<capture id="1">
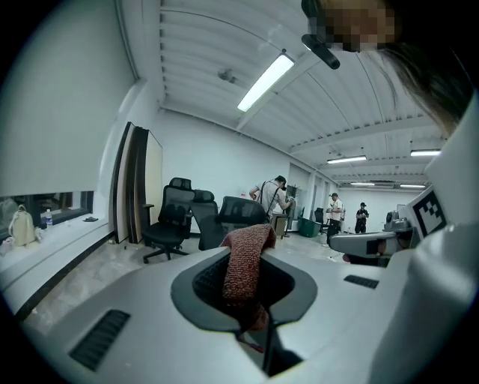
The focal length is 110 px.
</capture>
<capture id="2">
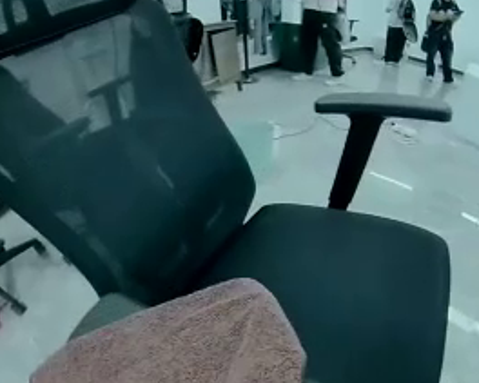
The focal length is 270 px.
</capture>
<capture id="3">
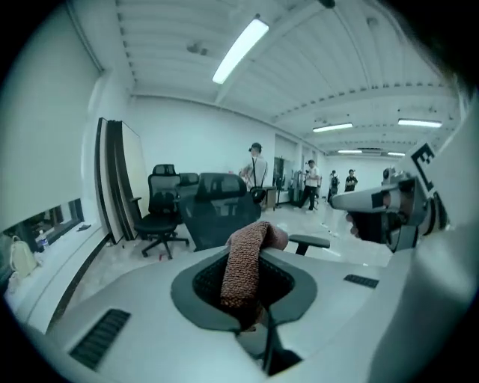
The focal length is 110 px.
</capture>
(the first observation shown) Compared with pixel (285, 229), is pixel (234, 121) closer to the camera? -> Yes
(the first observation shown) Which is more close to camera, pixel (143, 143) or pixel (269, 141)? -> Pixel (143, 143) is closest.
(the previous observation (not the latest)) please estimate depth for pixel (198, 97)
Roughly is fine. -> Around 2 feet.
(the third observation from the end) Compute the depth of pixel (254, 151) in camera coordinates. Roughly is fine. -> Its depth is about 10 feet.
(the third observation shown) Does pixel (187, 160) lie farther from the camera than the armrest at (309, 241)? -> Yes
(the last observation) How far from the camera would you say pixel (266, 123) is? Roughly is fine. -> Maybe 11 feet.
